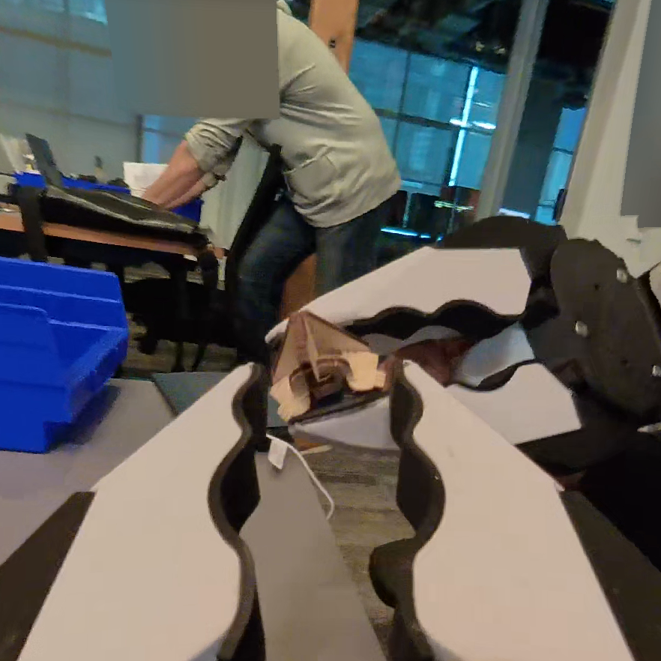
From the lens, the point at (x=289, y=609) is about 27.6 cm away.
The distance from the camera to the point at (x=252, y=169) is 365.2 cm.
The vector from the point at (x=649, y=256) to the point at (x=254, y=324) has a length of 199.3 cm.
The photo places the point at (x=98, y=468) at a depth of 39.7 cm.
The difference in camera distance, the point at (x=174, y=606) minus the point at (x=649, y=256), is -291.2 cm.
